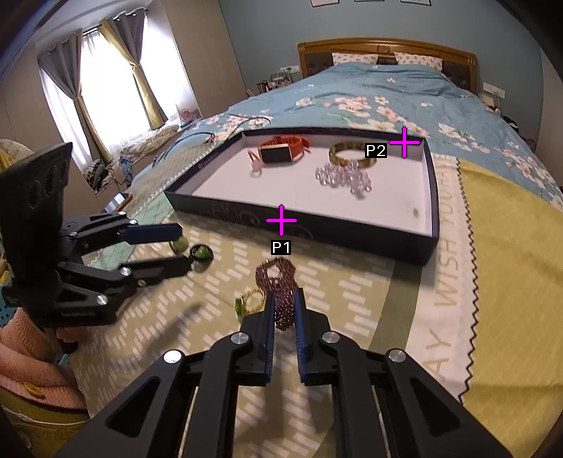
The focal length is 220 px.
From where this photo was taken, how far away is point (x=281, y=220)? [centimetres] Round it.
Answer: 18
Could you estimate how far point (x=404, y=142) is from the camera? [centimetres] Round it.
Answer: 23
